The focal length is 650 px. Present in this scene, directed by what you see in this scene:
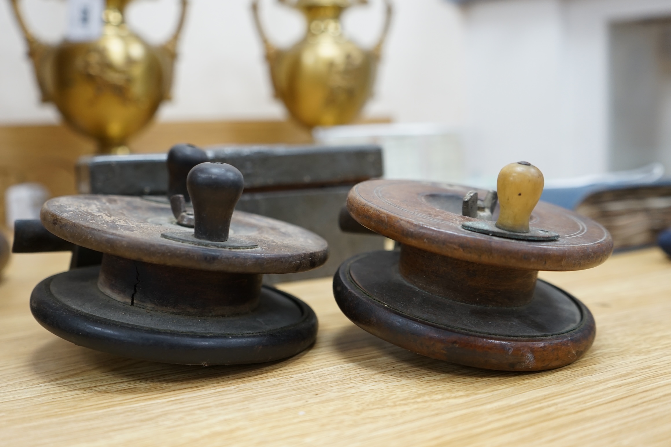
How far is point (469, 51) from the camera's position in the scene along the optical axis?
1763 millimetres

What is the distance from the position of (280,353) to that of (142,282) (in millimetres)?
113

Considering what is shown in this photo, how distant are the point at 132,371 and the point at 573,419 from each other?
0.30 m

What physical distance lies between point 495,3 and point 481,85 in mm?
211

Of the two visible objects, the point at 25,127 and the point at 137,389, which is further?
the point at 25,127

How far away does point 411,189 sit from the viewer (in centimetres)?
56

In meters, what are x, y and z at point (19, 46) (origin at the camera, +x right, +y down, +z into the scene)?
(-0.61, -0.34, 1.23)

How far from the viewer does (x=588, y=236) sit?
0.48m

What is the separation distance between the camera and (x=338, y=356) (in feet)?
1.71

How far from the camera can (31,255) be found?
1015 millimetres

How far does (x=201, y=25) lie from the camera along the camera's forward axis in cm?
140

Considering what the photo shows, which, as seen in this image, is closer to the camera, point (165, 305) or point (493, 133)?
point (165, 305)

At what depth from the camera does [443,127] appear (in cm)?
161

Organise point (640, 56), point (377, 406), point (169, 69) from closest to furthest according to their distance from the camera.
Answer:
point (377, 406) < point (169, 69) < point (640, 56)

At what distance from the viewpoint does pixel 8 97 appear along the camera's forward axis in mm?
1243

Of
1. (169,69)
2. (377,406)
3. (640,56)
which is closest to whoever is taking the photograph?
(377,406)

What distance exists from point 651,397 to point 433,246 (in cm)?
18

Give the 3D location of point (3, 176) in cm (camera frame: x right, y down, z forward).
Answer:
(-61, -9, 119)

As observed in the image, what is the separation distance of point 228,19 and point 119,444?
3.97 ft

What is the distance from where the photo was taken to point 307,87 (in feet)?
3.94

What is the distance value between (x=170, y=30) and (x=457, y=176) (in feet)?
2.40

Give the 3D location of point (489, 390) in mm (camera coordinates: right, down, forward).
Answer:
(105, 115, 452)

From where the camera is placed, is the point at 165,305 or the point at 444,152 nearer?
the point at 165,305
